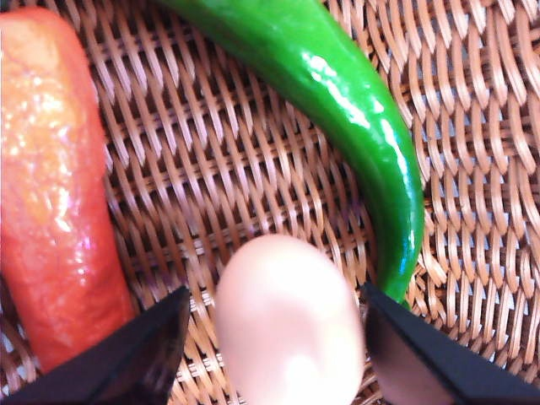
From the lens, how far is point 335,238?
14.7 cm

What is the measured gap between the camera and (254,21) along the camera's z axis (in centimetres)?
10.1

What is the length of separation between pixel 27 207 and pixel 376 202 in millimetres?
101

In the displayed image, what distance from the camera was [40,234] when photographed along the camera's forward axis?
0.10m

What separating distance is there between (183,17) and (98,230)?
0.06 m

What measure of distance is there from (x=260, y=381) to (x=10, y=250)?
7.1 centimetres

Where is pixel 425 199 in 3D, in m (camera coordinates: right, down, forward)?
(0.055, -0.001, 0.146)

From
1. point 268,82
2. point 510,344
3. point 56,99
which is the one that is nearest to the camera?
point 56,99

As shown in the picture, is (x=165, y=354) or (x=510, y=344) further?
(x=510, y=344)

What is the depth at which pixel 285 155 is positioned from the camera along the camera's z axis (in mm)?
137

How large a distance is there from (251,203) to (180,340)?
5.2cm

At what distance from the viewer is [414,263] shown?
138mm

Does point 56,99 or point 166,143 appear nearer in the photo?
point 56,99

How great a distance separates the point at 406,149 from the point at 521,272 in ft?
0.20

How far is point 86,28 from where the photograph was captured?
0.391ft

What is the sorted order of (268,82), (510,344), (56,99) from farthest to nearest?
(510,344), (268,82), (56,99)

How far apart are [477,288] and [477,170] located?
4.7cm

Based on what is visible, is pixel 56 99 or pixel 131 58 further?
pixel 131 58

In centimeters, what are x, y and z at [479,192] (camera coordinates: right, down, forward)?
(6.8, -0.3, 13.1)

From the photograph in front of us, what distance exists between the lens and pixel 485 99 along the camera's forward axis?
12.0 cm

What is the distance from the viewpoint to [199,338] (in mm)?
142

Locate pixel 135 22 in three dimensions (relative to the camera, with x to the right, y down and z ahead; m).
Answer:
(-0.046, -0.057, 0.121)

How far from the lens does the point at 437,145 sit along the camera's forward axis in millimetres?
136
